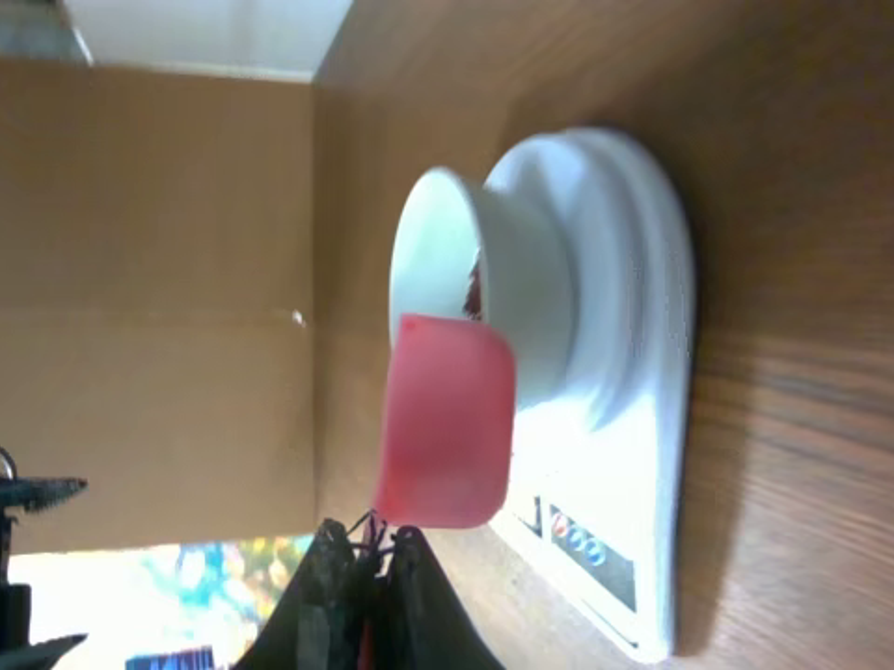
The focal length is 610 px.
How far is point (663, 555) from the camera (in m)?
0.233
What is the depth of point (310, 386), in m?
1.093
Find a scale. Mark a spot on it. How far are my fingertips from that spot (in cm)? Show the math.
Where the fingertips would meet: at (380, 556), depth: about 9.5 cm
Scale: at (587, 518), depth: about 27.0 cm
Ahead = object depth - fingertip depth = 27.0 - 9.5 = 17.5 cm
Right of the fingertips: about 9.2 cm
Down from the fingertips: about 4.8 cm
Distance = sqrt(ahead^2 + right^2 + down^2) = sqrt(17.5^2 + 9.2^2 + 4.8^2) = 20.3 cm
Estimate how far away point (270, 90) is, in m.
1.046
